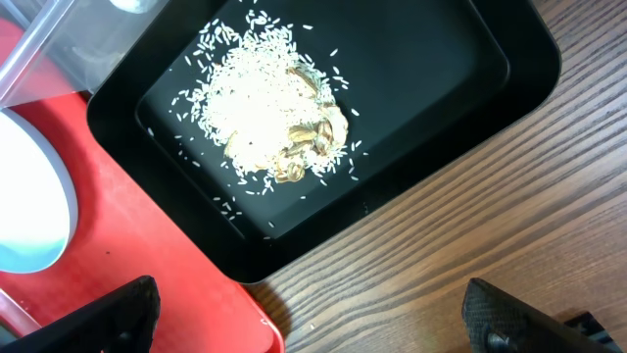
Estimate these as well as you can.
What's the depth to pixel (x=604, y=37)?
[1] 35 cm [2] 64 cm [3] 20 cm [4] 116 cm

3

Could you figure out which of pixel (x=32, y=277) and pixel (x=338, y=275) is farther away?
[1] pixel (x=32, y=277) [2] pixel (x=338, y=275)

1

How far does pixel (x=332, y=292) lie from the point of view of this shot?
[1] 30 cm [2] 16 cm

1

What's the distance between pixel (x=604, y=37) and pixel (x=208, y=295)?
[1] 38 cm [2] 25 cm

1

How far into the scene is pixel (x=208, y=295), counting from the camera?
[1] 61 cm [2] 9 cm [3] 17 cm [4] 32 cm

4

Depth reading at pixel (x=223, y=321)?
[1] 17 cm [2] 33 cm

2

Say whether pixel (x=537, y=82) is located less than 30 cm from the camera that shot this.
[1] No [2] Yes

2

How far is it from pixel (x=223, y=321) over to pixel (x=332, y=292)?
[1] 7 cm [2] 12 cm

2

